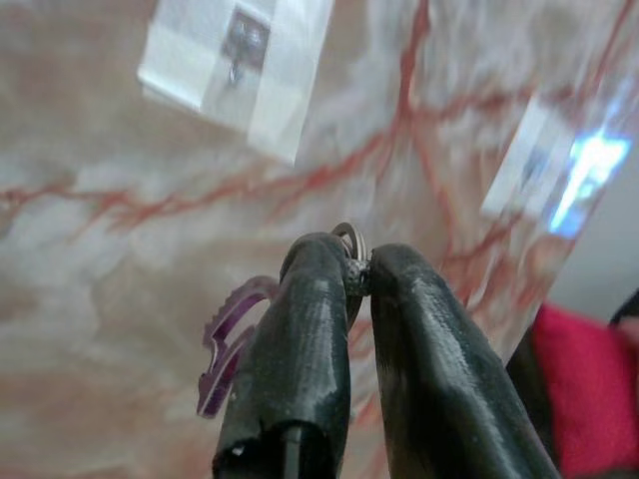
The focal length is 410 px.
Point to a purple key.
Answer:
(225, 344)

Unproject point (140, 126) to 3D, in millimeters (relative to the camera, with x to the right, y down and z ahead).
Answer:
(-92, -56, 207)

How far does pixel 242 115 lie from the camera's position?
0.753 feet

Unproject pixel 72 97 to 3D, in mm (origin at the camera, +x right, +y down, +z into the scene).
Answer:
(-115, -64, 188)

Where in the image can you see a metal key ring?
(351, 240)

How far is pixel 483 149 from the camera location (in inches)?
13.47

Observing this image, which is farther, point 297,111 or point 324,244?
point 297,111

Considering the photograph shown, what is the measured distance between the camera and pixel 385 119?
28.1 centimetres

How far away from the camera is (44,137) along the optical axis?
18.9 centimetres

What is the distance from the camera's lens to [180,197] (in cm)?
23.1

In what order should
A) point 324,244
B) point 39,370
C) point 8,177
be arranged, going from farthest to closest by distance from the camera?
1. point 39,370
2. point 8,177
3. point 324,244

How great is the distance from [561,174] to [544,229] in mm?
65

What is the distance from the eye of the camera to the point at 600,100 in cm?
39.9

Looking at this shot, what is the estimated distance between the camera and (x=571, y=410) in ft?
2.617

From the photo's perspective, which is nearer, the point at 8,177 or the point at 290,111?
the point at 8,177

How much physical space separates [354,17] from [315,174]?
0.318 ft

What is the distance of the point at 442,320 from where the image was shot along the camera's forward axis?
0.066 m

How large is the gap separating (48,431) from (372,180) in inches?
10.40

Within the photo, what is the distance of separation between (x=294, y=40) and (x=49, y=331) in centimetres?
21.1
